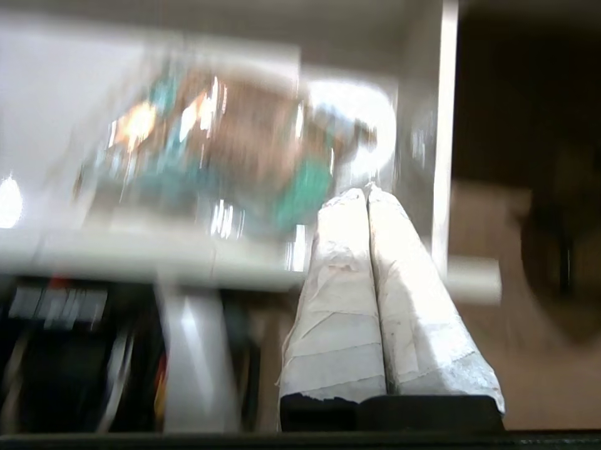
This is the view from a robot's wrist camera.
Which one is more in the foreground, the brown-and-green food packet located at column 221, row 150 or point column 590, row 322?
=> The brown-and-green food packet located at column 221, row 150 is closest.
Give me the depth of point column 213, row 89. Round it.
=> 31 centimeters, roughly.
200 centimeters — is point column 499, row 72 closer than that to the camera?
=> Yes
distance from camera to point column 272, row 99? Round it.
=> Somewhere near 31 centimeters.
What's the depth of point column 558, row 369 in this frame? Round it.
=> Depth: 87 centimeters.
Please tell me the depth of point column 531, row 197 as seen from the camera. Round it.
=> That's 88 centimeters.
